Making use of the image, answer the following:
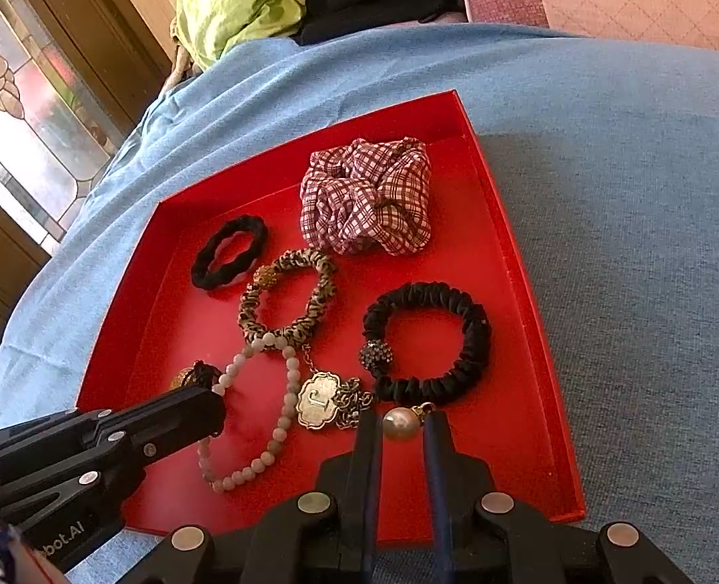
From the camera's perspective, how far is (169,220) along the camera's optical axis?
29.9cm

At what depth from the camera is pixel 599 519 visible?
0.324 ft

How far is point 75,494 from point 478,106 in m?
0.32

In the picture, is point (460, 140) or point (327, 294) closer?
point (327, 294)

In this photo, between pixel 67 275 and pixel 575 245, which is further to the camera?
pixel 67 275

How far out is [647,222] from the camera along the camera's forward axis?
15.6 cm

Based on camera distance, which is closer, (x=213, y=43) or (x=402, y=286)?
(x=402, y=286)

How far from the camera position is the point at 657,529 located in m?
0.09

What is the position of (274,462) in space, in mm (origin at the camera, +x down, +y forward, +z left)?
(70, 159, 37)

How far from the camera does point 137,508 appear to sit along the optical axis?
171 mm

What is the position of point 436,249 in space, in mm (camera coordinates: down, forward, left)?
(-21, 194, -37)

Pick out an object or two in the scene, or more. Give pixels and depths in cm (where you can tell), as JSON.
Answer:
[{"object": "red tray", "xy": [545, 390]}, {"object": "pearl earring", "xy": [400, 424], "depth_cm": 11.8}, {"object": "grey bead bracelet", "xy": [265, 424]}, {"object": "blue cloth", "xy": [703, 256], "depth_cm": 13.3}]

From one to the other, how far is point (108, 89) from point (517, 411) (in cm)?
112.8

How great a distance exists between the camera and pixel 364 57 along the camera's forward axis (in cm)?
39.2

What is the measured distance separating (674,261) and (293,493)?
0.617ft

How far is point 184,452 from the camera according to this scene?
0.590ft

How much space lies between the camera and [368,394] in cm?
15.8

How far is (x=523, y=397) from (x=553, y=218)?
0.09 m
